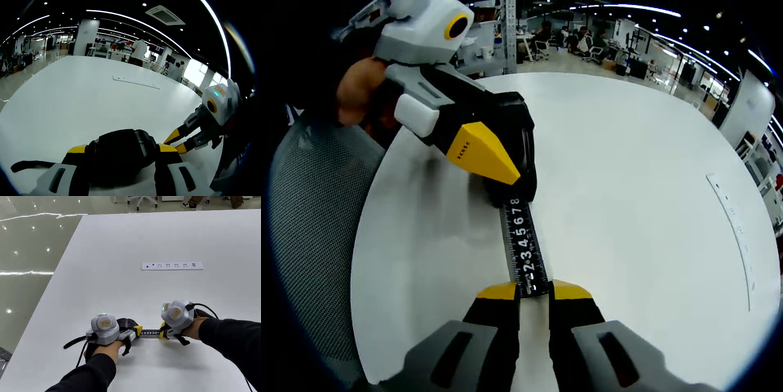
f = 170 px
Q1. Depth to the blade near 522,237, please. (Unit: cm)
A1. 12.6cm.

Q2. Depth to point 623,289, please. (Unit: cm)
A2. 11.8cm.

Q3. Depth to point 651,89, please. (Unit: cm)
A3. 44.1cm.

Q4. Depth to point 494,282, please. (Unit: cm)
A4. 12.5cm.

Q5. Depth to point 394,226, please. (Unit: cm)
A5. 15.0cm.

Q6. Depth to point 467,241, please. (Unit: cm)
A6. 14.4cm.

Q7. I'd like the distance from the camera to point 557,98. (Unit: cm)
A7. 29.2cm.

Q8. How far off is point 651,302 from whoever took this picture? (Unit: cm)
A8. 10.7cm.

